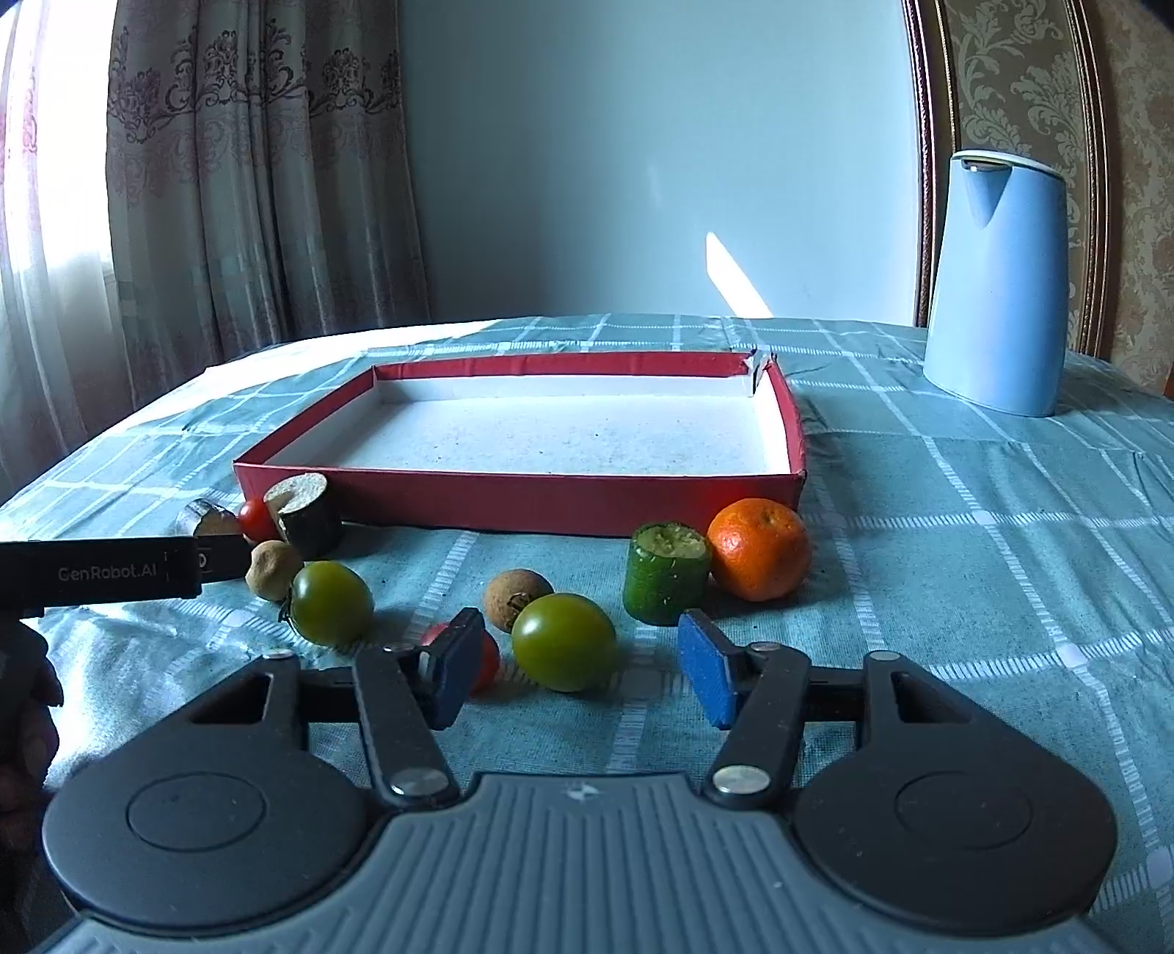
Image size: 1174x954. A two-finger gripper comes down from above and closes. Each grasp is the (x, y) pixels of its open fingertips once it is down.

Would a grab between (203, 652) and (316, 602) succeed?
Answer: No

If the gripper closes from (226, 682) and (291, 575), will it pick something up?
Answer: No

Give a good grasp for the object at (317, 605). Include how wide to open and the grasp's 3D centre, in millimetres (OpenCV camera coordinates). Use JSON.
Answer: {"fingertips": [[274, 643], [398, 591]], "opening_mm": 56, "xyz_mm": [-97, 50, 197]}

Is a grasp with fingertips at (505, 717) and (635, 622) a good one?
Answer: Yes

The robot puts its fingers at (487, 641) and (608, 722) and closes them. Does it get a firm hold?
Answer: No

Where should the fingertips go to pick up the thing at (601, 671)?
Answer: [[497, 718], [628, 612]]

